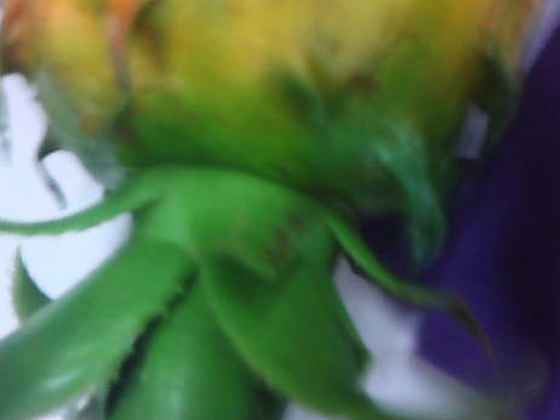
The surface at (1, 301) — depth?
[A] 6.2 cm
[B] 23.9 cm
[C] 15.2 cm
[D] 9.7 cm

[C]

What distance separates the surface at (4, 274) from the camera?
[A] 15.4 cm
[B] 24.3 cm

[A]

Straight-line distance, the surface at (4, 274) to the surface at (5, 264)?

0.3 cm.

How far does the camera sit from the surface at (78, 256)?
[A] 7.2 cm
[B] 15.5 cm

[B]

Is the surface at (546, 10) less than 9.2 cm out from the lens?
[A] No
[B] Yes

[A]

